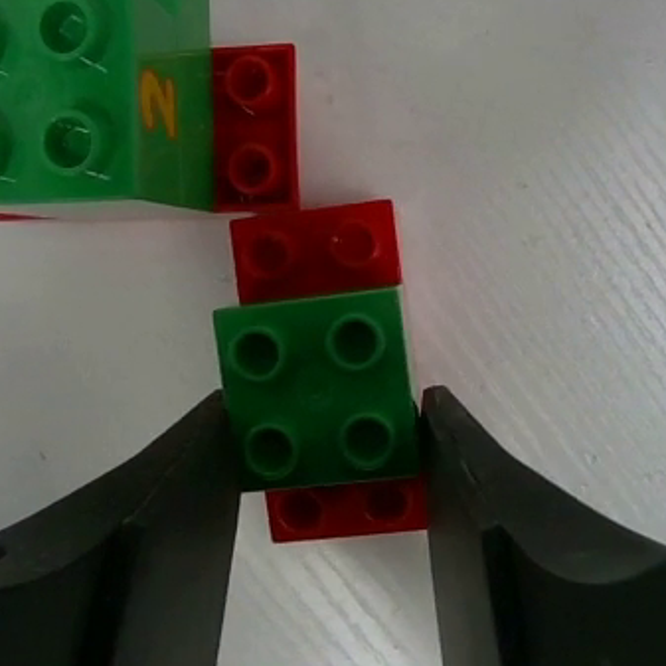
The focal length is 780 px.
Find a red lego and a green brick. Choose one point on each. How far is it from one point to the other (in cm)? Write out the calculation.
Red lego: pixel (327, 249), depth: about 14.2 cm
Green brick: pixel (313, 368), depth: about 13.1 cm
Difference in the image plane: about 2.1 cm
Depth difference = 14.2 - 13.1 = 1.1 cm
Total distance = sqrt(difference in the image plane^2 + depth difference^2) = sqrt(2.1^2 + 1.1^2) = 2.4 cm
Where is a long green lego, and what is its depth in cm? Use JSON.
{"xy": [72, 72], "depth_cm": 11.1}
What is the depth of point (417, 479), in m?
0.14
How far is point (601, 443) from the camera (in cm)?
16.2
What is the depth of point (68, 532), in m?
0.08
